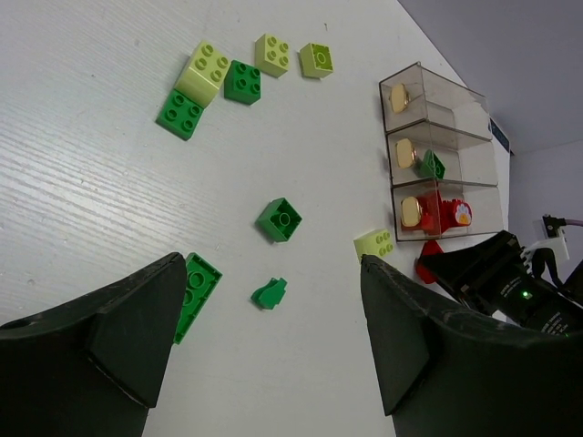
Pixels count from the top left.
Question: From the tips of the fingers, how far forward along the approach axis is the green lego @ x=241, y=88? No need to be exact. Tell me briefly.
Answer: Approximately 234 millimeters.

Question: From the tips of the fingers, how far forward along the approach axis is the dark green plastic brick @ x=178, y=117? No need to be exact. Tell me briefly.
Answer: Approximately 185 millimeters.

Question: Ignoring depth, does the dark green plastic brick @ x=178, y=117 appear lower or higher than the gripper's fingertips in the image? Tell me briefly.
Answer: The dark green plastic brick @ x=178, y=117 is higher in the image.

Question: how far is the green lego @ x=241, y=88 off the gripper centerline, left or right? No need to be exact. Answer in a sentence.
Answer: That's 38 millimeters left.

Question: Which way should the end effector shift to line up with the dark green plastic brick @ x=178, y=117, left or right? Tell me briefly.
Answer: Going by the photo, left.

